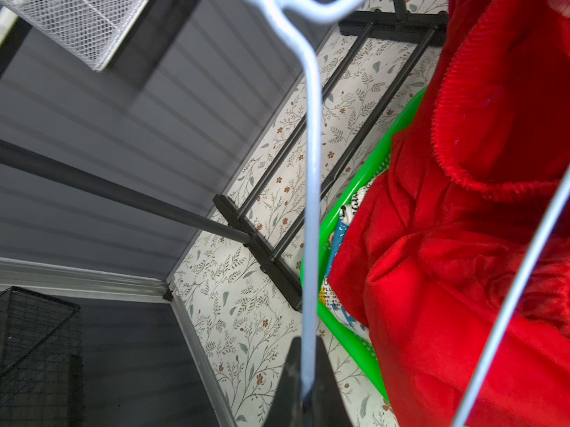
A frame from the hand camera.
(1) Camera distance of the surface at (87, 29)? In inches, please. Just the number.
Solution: 13.9
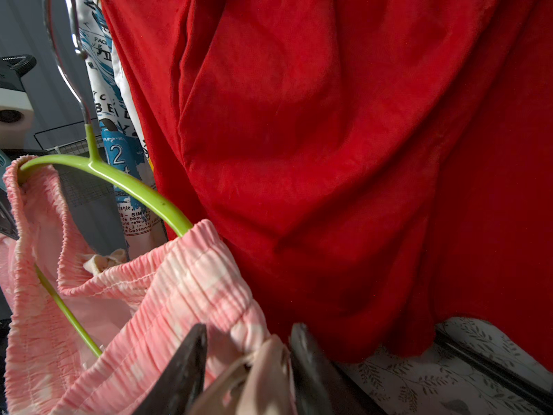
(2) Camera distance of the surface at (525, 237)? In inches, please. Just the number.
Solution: 10.6
